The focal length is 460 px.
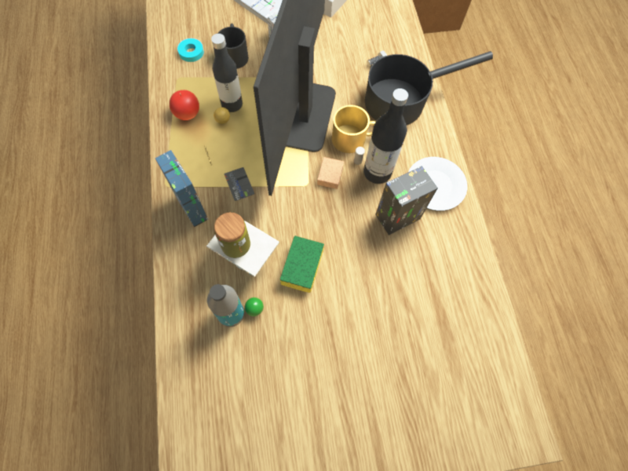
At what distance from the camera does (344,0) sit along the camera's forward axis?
1422mm

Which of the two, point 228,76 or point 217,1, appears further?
point 217,1

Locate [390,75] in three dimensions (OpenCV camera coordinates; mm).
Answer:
(217, -452, 1308)

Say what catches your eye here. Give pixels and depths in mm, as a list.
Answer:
- card (239,184): 1181 mm
- mug (234,40): 1328 mm
- box (330,173): 1171 mm
- bottle (225,305): 912 mm

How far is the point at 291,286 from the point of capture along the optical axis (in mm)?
1072

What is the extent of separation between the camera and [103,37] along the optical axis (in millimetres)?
2381

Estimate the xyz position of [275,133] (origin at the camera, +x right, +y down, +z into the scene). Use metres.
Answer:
(-0.079, -0.212, 0.964)

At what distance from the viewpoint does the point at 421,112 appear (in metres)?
1.284

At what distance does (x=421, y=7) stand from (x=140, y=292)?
187.3cm

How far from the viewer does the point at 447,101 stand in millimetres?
2277

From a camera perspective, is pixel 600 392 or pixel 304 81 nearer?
pixel 304 81

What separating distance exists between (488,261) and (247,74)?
2.727 feet

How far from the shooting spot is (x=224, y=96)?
121.0 cm

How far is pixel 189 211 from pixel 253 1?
0.743 metres

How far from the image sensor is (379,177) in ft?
3.807

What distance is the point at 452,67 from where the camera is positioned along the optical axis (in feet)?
3.983

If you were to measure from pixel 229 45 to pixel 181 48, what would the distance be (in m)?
0.136
